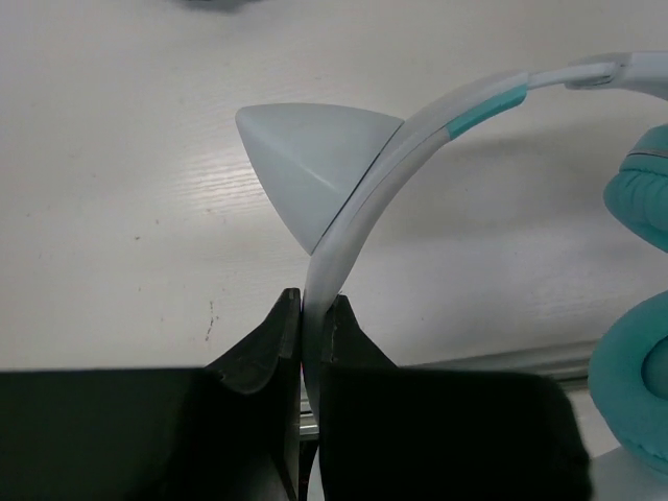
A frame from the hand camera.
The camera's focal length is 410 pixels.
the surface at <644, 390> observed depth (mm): 155
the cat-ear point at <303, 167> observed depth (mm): 119
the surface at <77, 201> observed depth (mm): 378
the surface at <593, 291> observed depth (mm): 349
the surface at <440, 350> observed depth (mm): 372
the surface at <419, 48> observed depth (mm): 327
